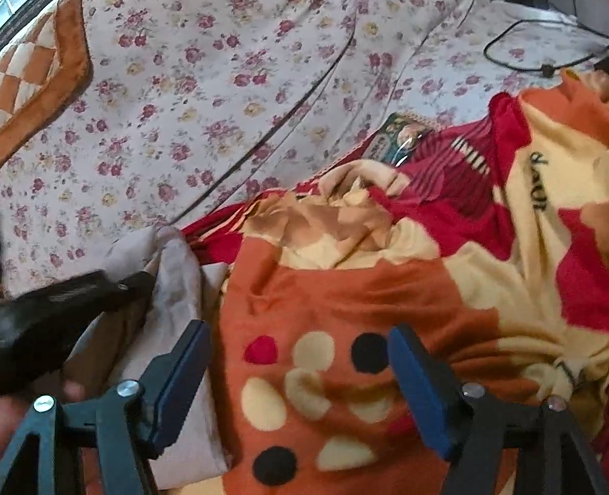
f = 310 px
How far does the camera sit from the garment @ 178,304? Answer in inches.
The garment @ 178,304 appears at a camera distance of 9.4 inches.
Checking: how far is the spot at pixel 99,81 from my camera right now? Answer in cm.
The spot at pixel 99,81 is at a depth of 37.0 centimeters.
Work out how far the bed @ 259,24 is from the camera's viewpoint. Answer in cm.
The depth of the bed @ 259,24 is 39.6 centimeters.
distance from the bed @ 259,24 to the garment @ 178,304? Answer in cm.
The estimated distance from the garment @ 178,304 to the bed @ 259,24 is 42.8 centimeters.
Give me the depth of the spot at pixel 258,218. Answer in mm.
Along the camera's viewing axis, the spot at pixel 258,218 is 357 millimeters out.
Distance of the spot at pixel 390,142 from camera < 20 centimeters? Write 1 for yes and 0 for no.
0
